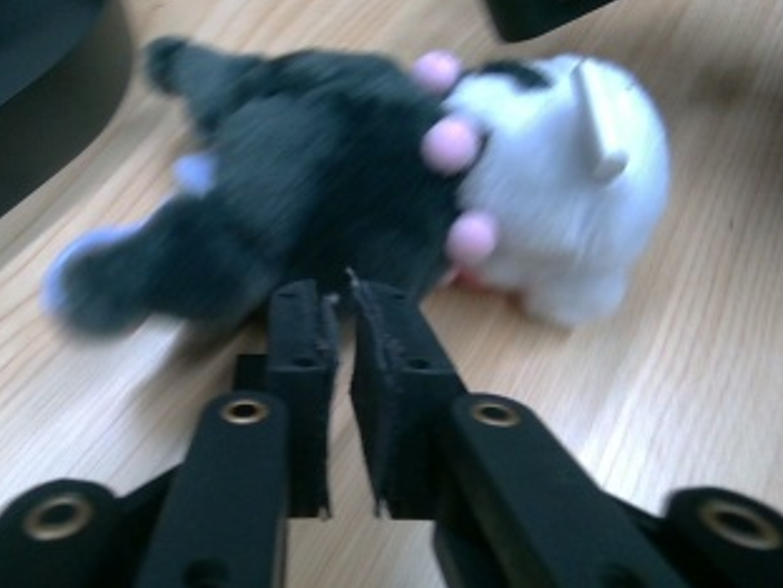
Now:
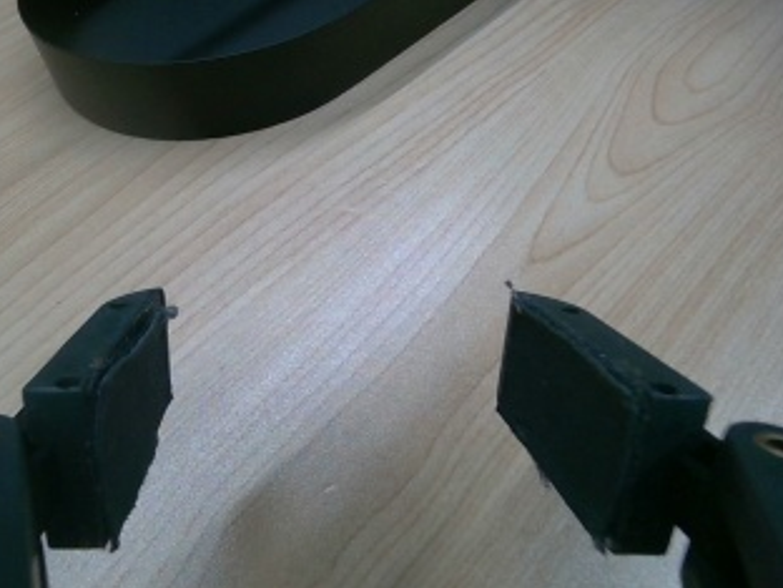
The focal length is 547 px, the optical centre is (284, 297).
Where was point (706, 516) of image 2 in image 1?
on the gripper
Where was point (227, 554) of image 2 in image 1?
out of view
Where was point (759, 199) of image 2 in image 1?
out of view
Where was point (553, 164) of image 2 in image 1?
out of view
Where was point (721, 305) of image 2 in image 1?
out of view
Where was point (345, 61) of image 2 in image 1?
out of view
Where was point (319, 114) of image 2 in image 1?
out of view
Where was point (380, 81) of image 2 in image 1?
out of view
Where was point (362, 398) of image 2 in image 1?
out of view
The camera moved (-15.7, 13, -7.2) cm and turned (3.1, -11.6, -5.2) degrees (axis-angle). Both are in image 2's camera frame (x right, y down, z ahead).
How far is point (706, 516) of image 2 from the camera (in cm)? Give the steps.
Match in image 1: it moves with the camera, so can't triangulate
Depth by eye ≈ 6.3 cm
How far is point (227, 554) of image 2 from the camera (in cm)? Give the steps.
Match in image 1: out of view, so can't triangulate
Depth by eye ≈ 11.9 cm
